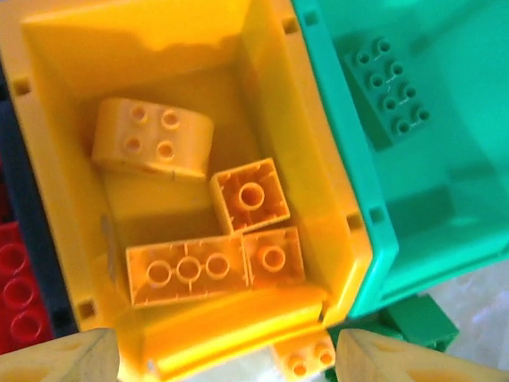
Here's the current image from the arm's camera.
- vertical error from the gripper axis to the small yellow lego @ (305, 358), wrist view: Down: 4 in
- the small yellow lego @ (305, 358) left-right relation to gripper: Right
